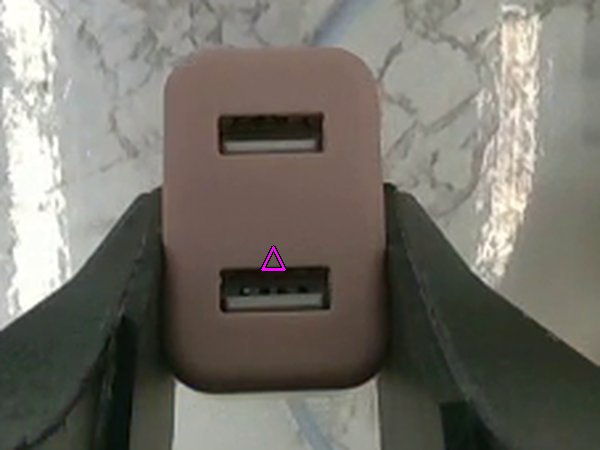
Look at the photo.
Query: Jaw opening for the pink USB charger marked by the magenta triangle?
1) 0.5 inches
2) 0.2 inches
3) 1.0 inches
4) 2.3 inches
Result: 3
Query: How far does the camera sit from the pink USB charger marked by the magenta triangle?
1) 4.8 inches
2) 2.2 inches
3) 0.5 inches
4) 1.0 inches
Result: 1
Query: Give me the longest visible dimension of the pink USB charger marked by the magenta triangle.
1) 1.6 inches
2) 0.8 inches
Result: 1
